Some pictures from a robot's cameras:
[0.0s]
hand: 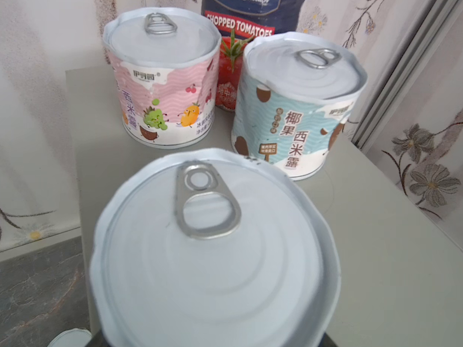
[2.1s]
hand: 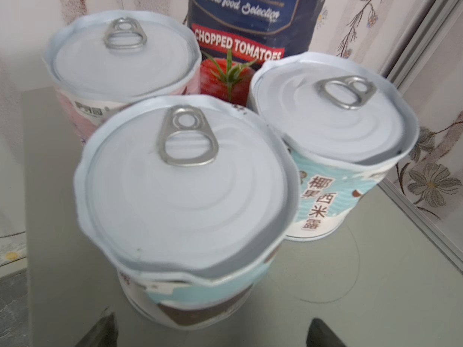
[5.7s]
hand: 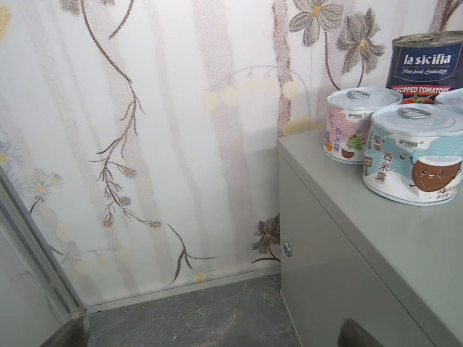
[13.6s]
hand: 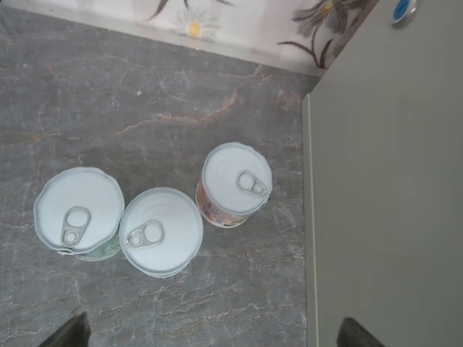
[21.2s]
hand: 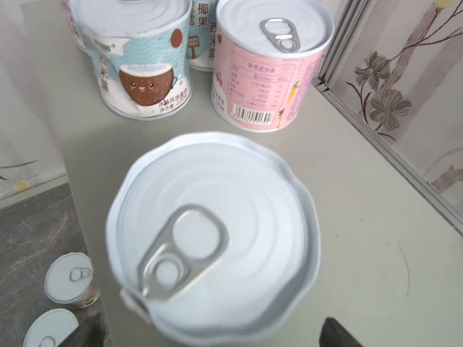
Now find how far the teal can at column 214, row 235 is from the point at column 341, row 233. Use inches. ~4.2 inches
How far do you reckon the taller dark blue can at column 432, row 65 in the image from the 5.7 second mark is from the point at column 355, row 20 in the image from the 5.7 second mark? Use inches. ~9.4 inches
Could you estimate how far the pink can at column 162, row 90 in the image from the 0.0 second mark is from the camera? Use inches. ~6.0 inches
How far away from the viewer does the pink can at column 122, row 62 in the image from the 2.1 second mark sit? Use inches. ~4.6 inches
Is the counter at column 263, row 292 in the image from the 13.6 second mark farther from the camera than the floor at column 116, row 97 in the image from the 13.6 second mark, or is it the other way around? the floor
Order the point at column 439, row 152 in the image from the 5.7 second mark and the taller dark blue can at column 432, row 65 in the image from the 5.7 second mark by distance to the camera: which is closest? the point at column 439, row 152 in the image from the 5.7 second mark
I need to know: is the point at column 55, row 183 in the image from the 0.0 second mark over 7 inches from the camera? yes
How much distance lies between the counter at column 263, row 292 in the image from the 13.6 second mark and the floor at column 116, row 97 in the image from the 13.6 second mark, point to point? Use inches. ~11.6 inches
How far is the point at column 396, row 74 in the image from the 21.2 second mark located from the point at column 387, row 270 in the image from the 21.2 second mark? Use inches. ~27.2 inches
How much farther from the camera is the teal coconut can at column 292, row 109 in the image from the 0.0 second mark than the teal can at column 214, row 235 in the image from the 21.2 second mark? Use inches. 2.2 inches
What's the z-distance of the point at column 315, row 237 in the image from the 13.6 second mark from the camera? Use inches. ~11.8 inches
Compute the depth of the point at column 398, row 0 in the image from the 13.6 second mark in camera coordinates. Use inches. ~9.4 inches
